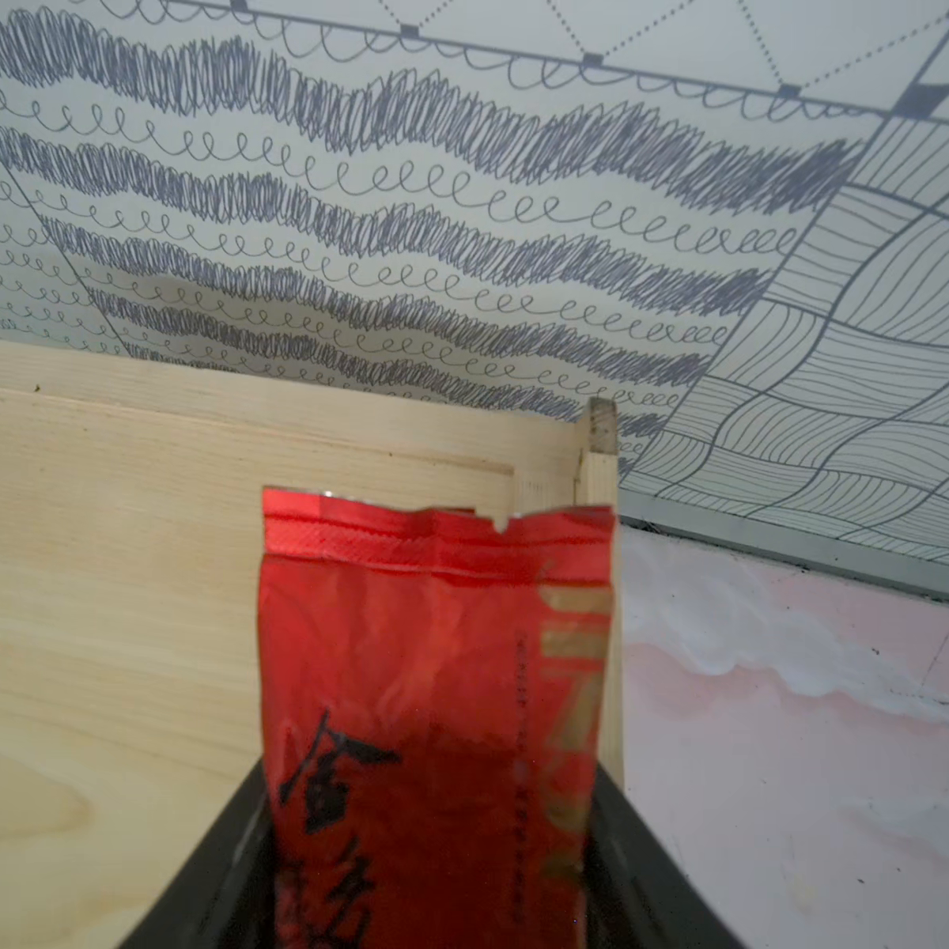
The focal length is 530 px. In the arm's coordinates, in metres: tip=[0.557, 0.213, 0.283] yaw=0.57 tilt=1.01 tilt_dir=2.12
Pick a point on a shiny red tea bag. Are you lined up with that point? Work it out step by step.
Shiny red tea bag: at (430, 657)
Spot straight below the gripper: (421, 767)
Error right in the image ≈ 0.000 m
Error up in the image ≈ 0.009 m
Image right, in the arm's axes = (cos(yaw), sin(yaw)) = (cos(0.57), sin(0.57)) = (0.842, 0.540)
Image up, in the arm's axes = (-sin(yaw), cos(yaw)) = (-0.540, 0.842)
Move = error right * image right + error up * image up = 0.000 * (0.842, 0.540) + 0.009 * (-0.540, 0.842) = (-0.005, 0.008) m
Goal = tip + move = (0.557, 0.213) + (-0.005, 0.008) = (0.552, 0.221) m
Distance to move = sqrt((-0.005)^2 + 0.008^2) = 0.009 m
Lined up (within 0.02 m)? 0.009 < 0.02, so yes
